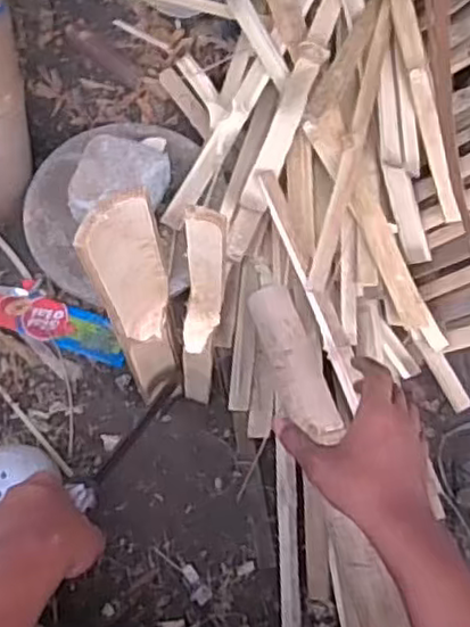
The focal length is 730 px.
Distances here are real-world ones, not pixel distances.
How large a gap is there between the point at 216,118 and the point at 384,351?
0.349m

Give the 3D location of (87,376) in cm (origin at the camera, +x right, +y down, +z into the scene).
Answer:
(-18.0, 7.4, 86.8)

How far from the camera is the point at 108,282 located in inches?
18.51

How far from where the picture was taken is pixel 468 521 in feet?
2.784

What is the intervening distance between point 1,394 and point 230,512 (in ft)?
0.975

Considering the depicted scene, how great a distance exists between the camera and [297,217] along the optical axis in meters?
0.868

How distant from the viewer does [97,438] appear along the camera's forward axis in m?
0.844

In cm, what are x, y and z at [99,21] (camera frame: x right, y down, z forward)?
(-20.4, -43.8, 105.0)

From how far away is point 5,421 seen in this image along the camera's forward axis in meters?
0.834

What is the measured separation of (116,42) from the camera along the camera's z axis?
1037mm

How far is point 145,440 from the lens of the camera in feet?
2.798

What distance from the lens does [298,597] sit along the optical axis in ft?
2.641

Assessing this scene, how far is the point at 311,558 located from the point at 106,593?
0.729ft

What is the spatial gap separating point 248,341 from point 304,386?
0.115m

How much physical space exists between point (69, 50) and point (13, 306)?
15.90 inches

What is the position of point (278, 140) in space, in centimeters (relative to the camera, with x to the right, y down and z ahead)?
(4.8, -20.5, 85.9)

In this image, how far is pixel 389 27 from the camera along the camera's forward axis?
0.882 metres
